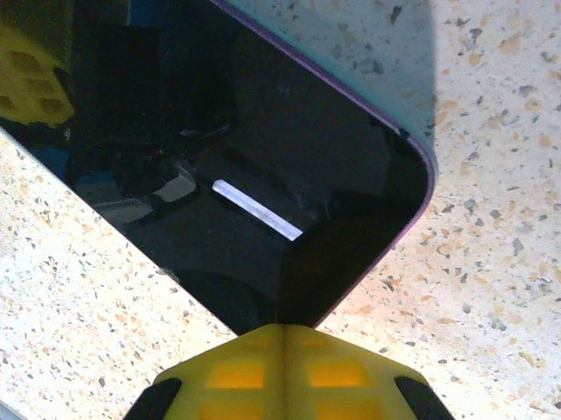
Query: How far does the camera sit from the spot at (112,125)?
A: 160 millimetres
B: 101 millimetres
Result: B
Query: Tell me the distance between the camera and the phone at pixel (246,176).
A: 149 millimetres
B: 60 millimetres
C: 38 millimetres
D: 94 millimetres
Result: D
Query: Any idea how far the spot at (401,99) is from the phone at pixel (246,176)?
A: 44 millimetres
B: 156 millimetres
C: 83 millimetres
Result: A
Query: Which is at a greater distance from the camera, the spot at (136,276) or the spot at (401,63)?
A: the spot at (136,276)
B: the spot at (401,63)
Result: A
Query: How much is the distance from the spot at (259,65) to the spot at (401,63)?
Result: 34 millimetres
Query: what's the real distance the spot at (337,290) to the spot at (112,125)
A: 29 millimetres
B: 49 millimetres
C: 81 millimetres
Result: C
